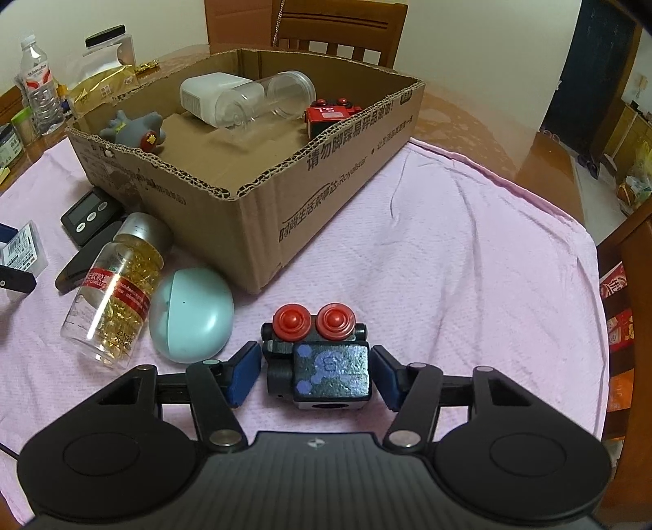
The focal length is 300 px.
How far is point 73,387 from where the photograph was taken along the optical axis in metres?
0.139

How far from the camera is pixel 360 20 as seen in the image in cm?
57.9

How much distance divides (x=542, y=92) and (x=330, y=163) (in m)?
1.961

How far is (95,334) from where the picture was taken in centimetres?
12.4

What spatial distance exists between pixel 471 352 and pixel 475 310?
31mm

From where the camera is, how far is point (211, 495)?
1.53 inches

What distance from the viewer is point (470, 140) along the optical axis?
313 mm

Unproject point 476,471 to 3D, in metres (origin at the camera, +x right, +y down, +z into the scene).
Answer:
(0.029, 0.036, 0.042)

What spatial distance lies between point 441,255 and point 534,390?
0.115 metres

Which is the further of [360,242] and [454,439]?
[360,242]

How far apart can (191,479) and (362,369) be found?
0.095m

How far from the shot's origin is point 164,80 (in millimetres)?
254

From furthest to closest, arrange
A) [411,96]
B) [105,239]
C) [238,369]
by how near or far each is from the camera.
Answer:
1. [411,96]
2. [105,239]
3. [238,369]

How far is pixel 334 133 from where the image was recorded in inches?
5.94

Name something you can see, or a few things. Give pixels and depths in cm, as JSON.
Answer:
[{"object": "capsule bottle", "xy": [116, 285], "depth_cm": 14.0}, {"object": "cardboard box", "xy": [326, 195], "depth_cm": 18.5}]

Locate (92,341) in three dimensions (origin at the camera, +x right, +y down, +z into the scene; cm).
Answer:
(-11.5, 3.2, 12.2)

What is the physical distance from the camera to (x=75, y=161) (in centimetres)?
28.1

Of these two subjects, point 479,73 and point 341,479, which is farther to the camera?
point 479,73
